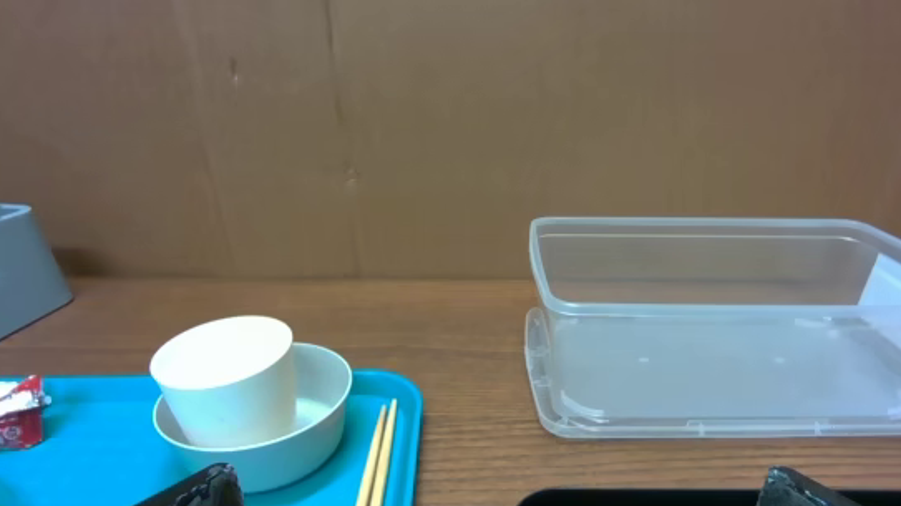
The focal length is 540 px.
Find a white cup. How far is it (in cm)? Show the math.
Pixel: (221, 367)
Opposite edges: (217, 321), (233, 447)
Span in pixels = √((233 − 217)² + (447 − 321)²) = 127 px
True span ≈ 8.0 cm
Depth = focal length × true span / span in pixels = 540 × 8.0 / 127 = 34.0 cm
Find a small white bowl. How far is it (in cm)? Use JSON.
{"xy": [272, 463], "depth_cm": 32.0}
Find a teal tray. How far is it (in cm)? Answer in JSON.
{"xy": [65, 483], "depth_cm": 33.9}
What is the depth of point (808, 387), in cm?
38.1
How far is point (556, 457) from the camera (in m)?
0.368
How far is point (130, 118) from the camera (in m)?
0.559
